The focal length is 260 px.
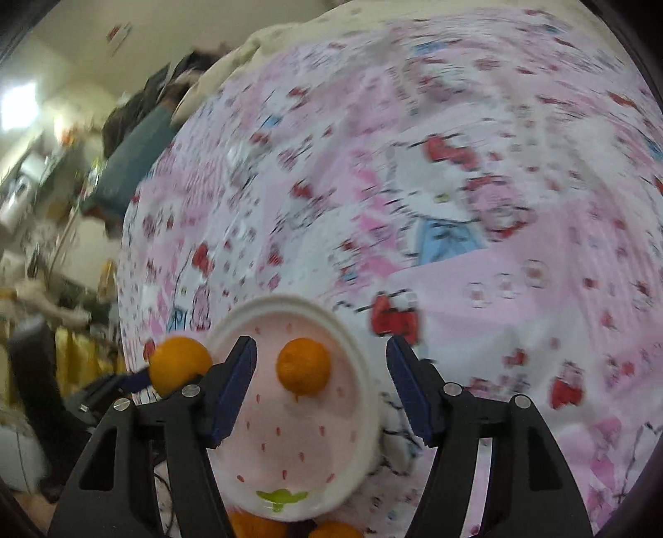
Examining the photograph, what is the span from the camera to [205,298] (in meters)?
0.29

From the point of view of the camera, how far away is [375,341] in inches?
6.80

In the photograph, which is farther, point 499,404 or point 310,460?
point 310,460

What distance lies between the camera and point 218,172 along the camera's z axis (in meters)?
0.40

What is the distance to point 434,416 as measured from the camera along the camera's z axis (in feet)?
0.21

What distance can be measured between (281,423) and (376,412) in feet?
0.32

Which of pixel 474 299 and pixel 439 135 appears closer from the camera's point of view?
pixel 474 299

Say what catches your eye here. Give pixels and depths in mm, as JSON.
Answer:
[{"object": "small mandarin", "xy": [303, 365], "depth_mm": 175}]

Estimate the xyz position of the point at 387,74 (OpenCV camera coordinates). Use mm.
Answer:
(92, -280, 265)

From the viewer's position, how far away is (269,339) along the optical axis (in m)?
0.23

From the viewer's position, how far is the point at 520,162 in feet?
0.46

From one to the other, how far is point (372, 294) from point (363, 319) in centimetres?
2.0

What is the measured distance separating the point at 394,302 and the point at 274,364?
121 mm

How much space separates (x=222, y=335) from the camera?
240mm

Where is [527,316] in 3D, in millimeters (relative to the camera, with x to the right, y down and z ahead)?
(126, 25, 118)

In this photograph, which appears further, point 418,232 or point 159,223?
point 159,223

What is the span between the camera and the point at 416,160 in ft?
0.69

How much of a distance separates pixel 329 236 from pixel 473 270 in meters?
0.13
